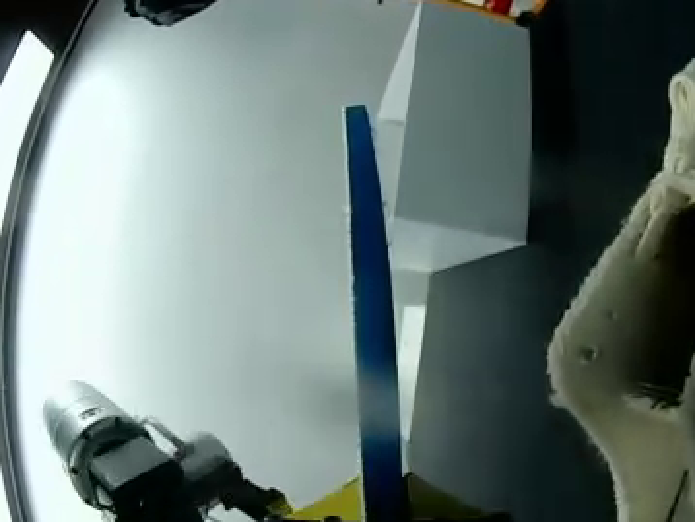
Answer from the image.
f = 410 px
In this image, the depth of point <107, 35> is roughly 1.71 m.
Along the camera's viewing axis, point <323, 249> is 1.63 m out.
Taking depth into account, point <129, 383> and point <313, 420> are 0.82 m apart.
